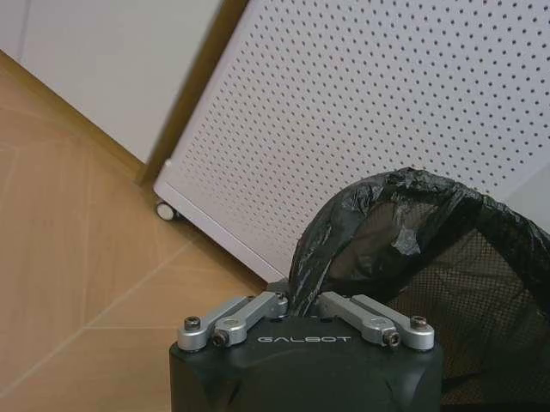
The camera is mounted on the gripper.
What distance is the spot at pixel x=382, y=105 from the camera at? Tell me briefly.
Roughly 548 mm.
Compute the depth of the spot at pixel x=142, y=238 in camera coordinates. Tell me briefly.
I'd say 710 mm.
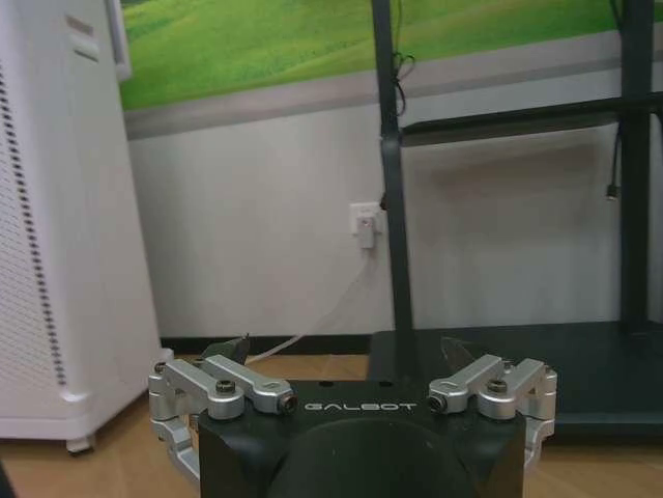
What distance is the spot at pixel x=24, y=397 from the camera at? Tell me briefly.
Roughly 781 mm.
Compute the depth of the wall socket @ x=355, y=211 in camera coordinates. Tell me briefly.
I'd say 1119 mm.
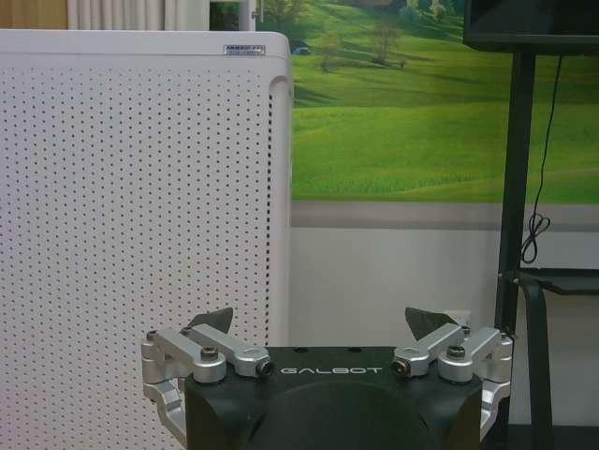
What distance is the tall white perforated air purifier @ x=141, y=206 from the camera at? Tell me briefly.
Roughly 644 mm.
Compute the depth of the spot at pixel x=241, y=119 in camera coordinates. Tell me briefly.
I'd say 628 mm.
